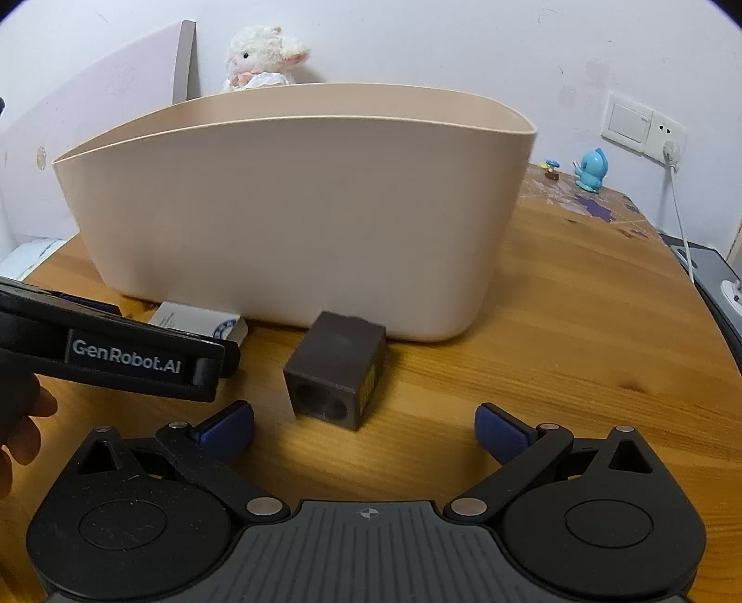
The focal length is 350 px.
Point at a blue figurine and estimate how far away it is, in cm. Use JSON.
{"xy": [591, 169], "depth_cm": 40.5}
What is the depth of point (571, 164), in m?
0.472
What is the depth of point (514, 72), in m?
0.405
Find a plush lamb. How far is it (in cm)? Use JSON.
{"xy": [262, 57], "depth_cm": 40.5}
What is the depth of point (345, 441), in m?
0.147
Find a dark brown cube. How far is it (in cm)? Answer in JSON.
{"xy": [336, 371], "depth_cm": 13.7}
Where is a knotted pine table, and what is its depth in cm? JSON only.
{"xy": [579, 334], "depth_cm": 19.9}
